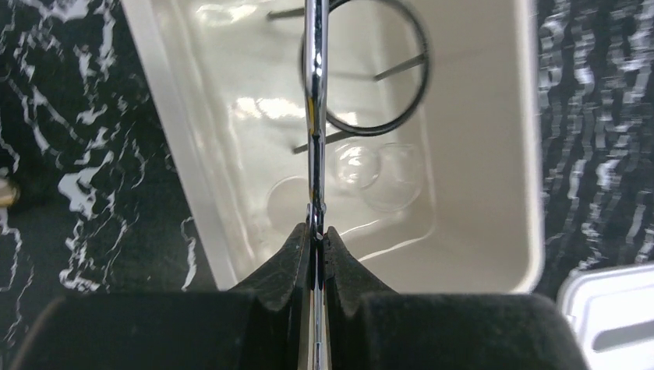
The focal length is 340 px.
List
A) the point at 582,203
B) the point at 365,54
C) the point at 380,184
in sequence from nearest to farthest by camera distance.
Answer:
the point at 365,54
the point at 380,184
the point at 582,203

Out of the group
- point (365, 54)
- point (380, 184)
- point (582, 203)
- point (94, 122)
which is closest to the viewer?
point (94, 122)

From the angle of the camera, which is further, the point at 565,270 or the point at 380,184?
the point at 565,270

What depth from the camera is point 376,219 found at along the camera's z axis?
1.173ft

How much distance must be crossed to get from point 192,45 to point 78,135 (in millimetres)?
116

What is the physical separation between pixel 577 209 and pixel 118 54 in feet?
1.814

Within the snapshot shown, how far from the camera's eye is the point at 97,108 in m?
0.264

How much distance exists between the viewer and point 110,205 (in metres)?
0.280

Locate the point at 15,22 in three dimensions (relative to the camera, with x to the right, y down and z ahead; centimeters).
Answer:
(-22.4, -11.7, 23.9)

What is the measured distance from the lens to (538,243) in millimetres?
237

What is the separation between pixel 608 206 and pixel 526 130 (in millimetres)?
373

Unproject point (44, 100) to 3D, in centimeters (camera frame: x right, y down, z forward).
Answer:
(-21.7, -6.4, 25.2)

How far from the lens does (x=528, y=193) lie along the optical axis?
22.5 centimetres

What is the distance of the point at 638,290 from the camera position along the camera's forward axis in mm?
505

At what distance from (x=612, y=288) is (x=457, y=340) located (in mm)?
624

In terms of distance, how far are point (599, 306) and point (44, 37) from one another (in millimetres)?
710

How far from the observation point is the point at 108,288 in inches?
11.50

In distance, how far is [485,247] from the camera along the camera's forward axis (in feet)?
0.888

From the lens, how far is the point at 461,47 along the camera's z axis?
242 mm

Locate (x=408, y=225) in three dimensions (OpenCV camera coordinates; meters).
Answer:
(0.085, 0.042, 0.353)

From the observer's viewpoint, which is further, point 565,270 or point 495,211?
point 565,270

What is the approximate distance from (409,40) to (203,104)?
18.4cm

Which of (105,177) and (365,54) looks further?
(365,54)
